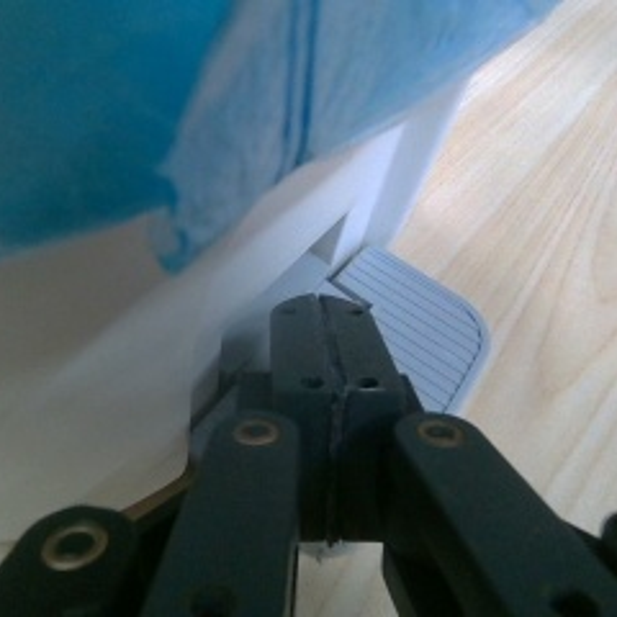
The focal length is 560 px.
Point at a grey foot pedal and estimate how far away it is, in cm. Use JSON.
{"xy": [433, 330], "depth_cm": 12.9}
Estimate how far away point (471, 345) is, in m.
0.14
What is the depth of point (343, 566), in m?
0.09
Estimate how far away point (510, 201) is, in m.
0.18
